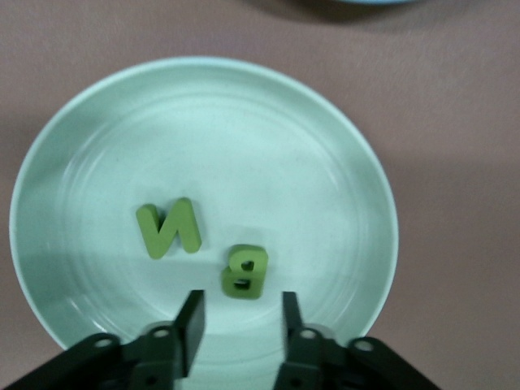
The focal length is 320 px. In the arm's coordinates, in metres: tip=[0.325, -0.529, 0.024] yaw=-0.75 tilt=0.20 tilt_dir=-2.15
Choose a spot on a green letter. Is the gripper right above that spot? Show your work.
Green letter: pixel (179, 219)
Where the gripper would land: (243, 296)
Error right in the picture ≈ -0.032 m
Error up in the picture ≈ 0.048 m
Picture right, in the arm's axes = (cos(yaw), sin(yaw)) = (cos(-0.75), sin(-0.75)) = (0.732, -0.682)
Picture up, in the arm's axes = (-sin(yaw), cos(yaw)) = (0.682, 0.732)
Move = error right * picture right + error up * picture up = -0.032 * (0.732, -0.682) + 0.048 * (0.682, 0.732) = (0.009, 0.057) m
Target = tip + move = (0.325, -0.529) + (0.009, 0.057) = (0.334, -0.472) m
Distance to move = sqrt(0.009^2 + 0.057^2) = 0.058 m
Lined up (within 0.02 m)? 0.058 >= 0.02, so no
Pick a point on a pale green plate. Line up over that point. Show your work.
Pale green plate: pixel (279, 174)
Where the gripper would land: (243, 296)
Error right in the picture ≈ 0.022 m
Error up in the picture ≈ 0.070 m
Picture right, in the arm's axes = (cos(yaw), sin(yaw)) = (cos(-0.75), sin(-0.75)) = (0.732, -0.682)
Picture up, in the arm's axes = (-sin(yaw), cos(yaw)) = (0.682, 0.732)
Move = error right * picture right + error up * picture up = 0.022 * (0.732, -0.682) + 0.070 * (0.682, 0.732) = (0.064, 0.036) m
Target = tip + move = (0.325, -0.529) + (0.064, 0.036) = (0.389, -0.493) m
Distance to move = sqrt(0.064^2 + 0.036^2) = 0.073 m
Lined up already (within 0.02 m)? 0.073 >= 0.02, so no
